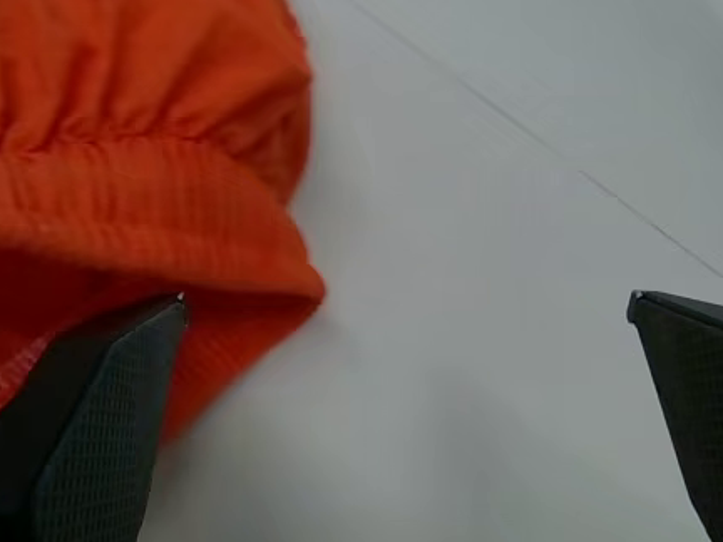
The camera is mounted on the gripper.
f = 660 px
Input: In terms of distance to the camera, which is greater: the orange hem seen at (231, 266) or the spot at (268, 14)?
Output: the spot at (268, 14)
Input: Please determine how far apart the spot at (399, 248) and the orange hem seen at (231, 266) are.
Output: 7.1 cm
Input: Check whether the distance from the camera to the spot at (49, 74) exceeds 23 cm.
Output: no
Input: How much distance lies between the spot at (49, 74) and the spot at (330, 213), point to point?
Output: 8.5 cm
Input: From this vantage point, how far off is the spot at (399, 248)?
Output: 18.0 cm
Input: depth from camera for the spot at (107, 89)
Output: 10.7 cm
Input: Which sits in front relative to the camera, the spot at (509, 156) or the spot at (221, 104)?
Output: the spot at (221, 104)
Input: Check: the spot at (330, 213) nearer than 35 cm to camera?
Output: yes
